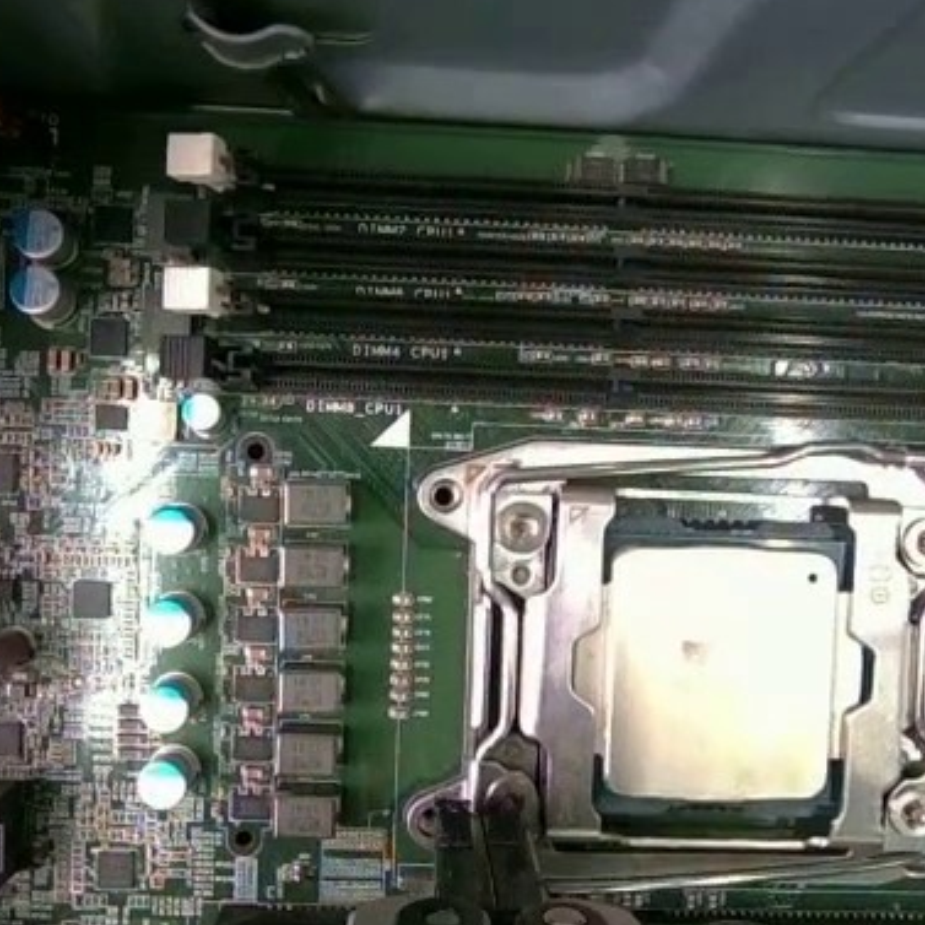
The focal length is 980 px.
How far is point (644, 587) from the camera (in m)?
0.163
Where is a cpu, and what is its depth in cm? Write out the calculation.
Location: (727, 678)
Edges: (722, 548), (722, 801)
Apparent size = 801 - 548 = 253 px
Actual size ≈ 4.3 cm
Depth = focal length × actual size / apparent size = 980 × 4.3 / 253 = 16.7 cm
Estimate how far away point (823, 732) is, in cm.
16.5
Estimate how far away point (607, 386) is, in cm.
16.8
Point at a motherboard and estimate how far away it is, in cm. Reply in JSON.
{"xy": [20, 278], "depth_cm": 15.6}
